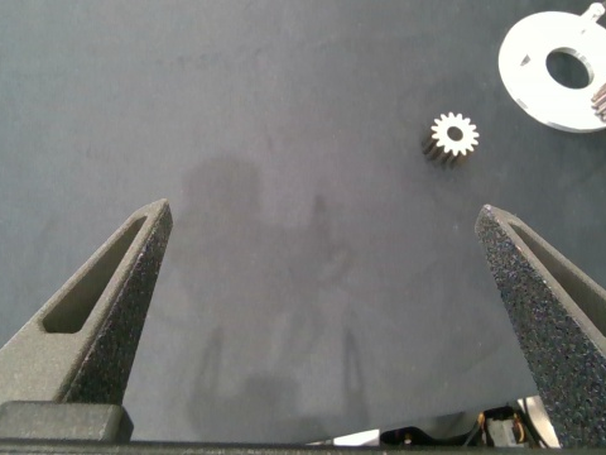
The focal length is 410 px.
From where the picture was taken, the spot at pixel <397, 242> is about 35.7 cm away.
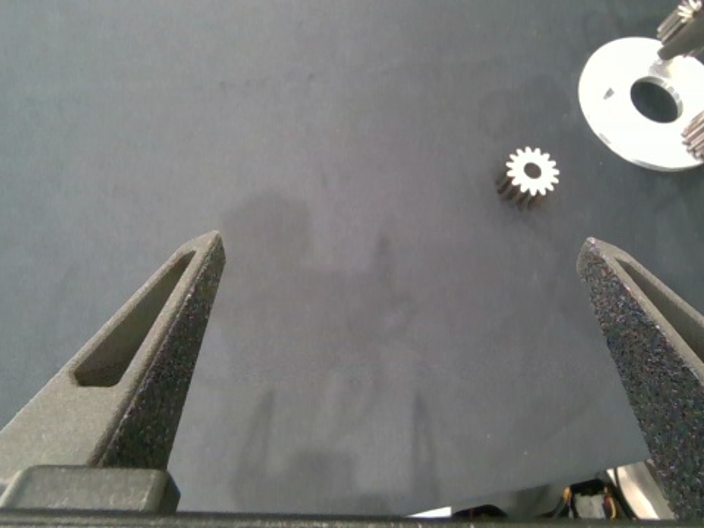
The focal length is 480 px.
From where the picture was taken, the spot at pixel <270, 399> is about 32.5 cm away.
